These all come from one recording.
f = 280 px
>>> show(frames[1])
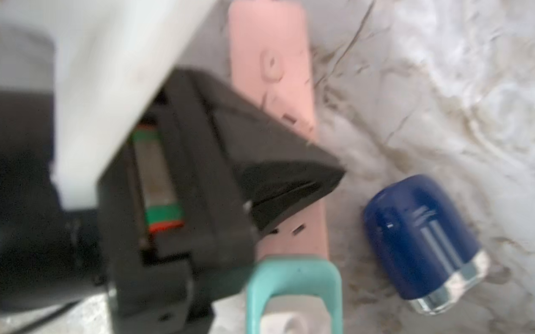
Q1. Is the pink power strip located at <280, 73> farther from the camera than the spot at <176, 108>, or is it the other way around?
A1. Of the pink power strip located at <280, 73> and the spot at <176, 108>, the one with the larger depth is the pink power strip located at <280, 73>.

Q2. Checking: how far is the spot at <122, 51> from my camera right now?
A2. The spot at <122, 51> appears at a camera distance of 5.1 centimeters.

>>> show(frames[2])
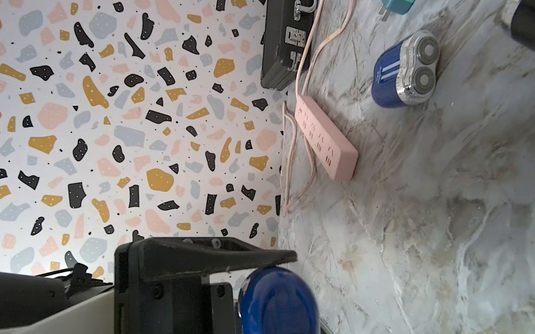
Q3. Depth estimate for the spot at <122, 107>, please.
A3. The distance from the camera to the spot at <122, 107> is 74.4 centimeters.

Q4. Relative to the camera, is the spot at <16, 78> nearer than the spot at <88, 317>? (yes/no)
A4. no

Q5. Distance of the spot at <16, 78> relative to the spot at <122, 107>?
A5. As the crow flies, the spot at <122, 107> to the spot at <16, 78> is 21.4 centimeters.

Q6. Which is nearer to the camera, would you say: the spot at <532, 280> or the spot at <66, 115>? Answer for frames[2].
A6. The spot at <532, 280> and the spot at <66, 115> differ in depth, and the closer of them is the spot at <532, 280>.

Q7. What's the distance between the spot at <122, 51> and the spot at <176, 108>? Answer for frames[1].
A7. A straight line from the spot at <122, 51> to the spot at <176, 108> would be 2.9 centimeters long.

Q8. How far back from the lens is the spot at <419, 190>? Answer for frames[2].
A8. The z-distance from the camera to the spot at <419, 190> is 25.0 centimeters.

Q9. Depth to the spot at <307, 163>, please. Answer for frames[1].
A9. The spot at <307, 163> is at a depth of 10.6 centimeters.

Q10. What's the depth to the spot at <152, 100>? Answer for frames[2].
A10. The distance between the camera and the spot at <152, 100> comes out to 75.7 centimeters.

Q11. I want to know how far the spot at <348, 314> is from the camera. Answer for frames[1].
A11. Along the camera's viewing axis, the spot at <348, 314> is 16.3 centimeters out.

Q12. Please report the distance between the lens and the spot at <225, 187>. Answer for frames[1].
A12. In camera coordinates, the spot at <225, 187> has a depth of 6.6 centimeters.

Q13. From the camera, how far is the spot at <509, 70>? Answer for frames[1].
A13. Relative to the camera, the spot at <509, 70> sits at a depth of 21.1 centimeters.

